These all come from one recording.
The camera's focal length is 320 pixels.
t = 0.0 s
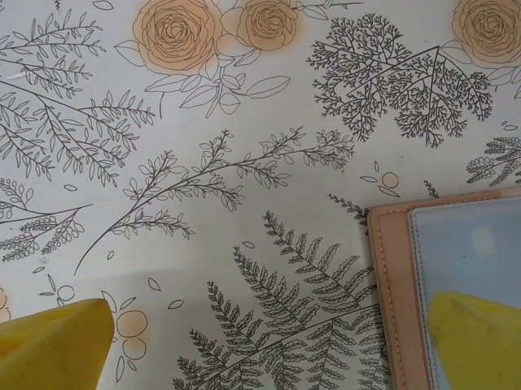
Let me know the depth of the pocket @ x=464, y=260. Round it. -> Around 13 cm
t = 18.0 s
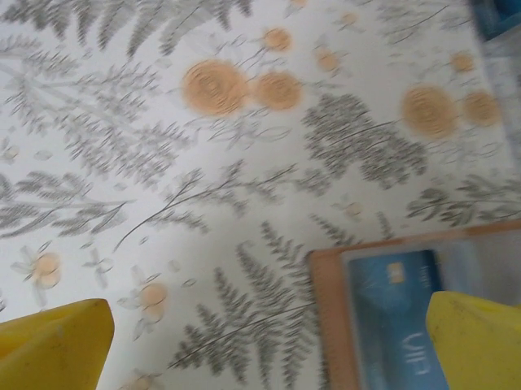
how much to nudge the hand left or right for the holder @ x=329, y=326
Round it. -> 4 cm to the right
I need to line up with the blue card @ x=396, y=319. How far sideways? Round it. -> 7 cm to the right
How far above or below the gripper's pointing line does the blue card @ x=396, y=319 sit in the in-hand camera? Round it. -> 6 cm down
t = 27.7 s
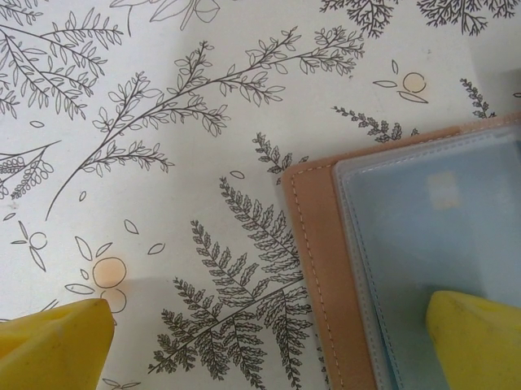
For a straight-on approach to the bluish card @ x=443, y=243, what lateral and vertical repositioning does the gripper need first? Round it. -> 5 cm to the right / 2 cm up
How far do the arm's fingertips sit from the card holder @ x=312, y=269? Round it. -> Around 2 cm
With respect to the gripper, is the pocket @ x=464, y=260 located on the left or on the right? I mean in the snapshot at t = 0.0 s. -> Right
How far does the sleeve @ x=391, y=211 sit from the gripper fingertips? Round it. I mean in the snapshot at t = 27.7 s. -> Around 5 cm
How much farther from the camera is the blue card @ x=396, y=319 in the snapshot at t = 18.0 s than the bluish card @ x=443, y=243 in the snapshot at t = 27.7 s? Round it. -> 8 cm
